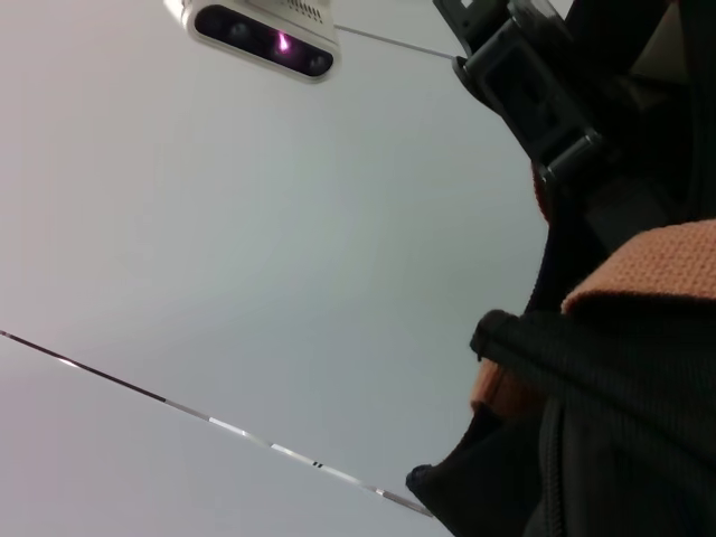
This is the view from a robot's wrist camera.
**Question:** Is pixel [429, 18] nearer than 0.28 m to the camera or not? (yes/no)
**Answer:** no

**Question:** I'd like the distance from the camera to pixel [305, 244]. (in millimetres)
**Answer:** 633

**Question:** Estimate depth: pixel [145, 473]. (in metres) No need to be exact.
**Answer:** 0.58

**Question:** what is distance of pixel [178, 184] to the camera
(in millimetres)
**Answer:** 668

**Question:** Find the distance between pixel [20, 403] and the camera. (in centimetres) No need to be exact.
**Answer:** 61

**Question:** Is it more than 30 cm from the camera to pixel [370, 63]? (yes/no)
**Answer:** yes

